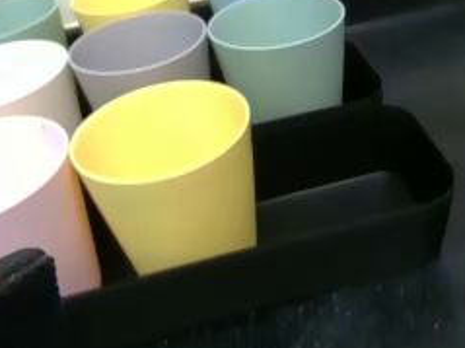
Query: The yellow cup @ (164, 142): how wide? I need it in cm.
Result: 6.4 centimeters
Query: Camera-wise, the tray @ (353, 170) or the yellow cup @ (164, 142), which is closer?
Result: the yellow cup
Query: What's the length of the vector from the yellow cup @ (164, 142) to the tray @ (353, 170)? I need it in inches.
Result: 4.2 inches
